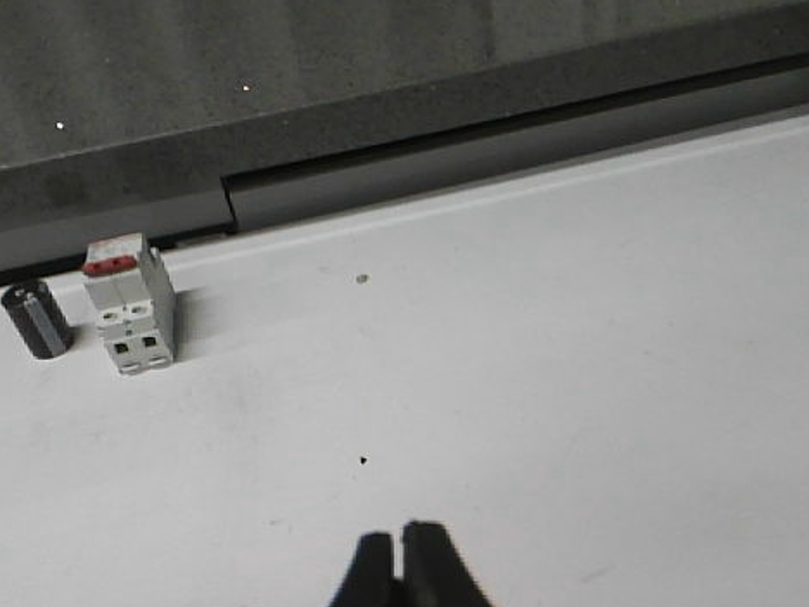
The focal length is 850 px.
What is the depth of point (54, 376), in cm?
55.2
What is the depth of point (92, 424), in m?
0.511
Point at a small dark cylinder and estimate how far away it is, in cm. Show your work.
Location: (28, 303)
Opposite edges: (19, 284), (57, 356)
Apparent size = √((57 - 19)² + (356 - 284)²) = 81 px
Real size ≈ 5.1 cm
Depth = focal length · real size / apparent size = 850 · 5.1 / 81 = 53.5 cm
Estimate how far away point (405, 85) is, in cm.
57.5
